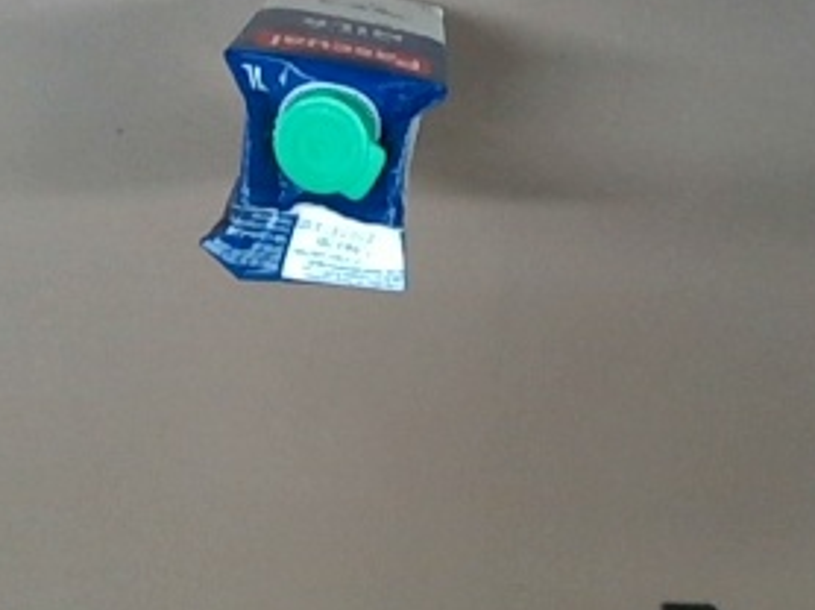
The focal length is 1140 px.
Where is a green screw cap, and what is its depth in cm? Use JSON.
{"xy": [323, 142], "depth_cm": 35.0}
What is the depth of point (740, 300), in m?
0.580
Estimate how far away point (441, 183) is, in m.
0.561
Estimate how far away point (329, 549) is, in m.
0.630
